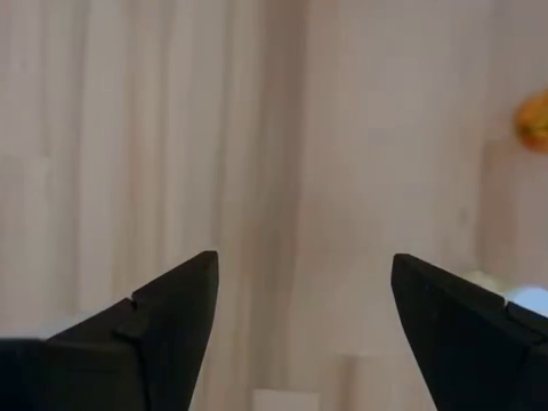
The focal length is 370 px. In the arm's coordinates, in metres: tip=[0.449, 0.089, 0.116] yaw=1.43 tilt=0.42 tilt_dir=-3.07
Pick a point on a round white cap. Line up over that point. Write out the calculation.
Round white cap: pixel (531, 297)
Spot straight below the gripper: (314, 252)
Error right in the image ≈ 0.096 m
Error up in the image ≈ -0.016 m
Image right, in the arm's axes = (cos(yaw), sin(yaw)) = (cos(1.43), sin(1.43)) = (0.140, 0.990)
Image up, in the arm's axes = (-sin(yaw), cos(yaw)) = (-0.990, 0.140)
Move = error right × image right + error up × image up = 0.096 × (0.140, 0.990) + (-0.016) × (-0.990, 0.140) = (0.029, 0.093) m
Goal = tip + move = (0.449, 0.089) + (0.029, 0.093) = (0.478, 0.182) m
Distance to move = √(0.029² + 0.093²) = 0.097 m
Lined up already (within 0.02 m)? 0.097 ≥ 0.02, so no
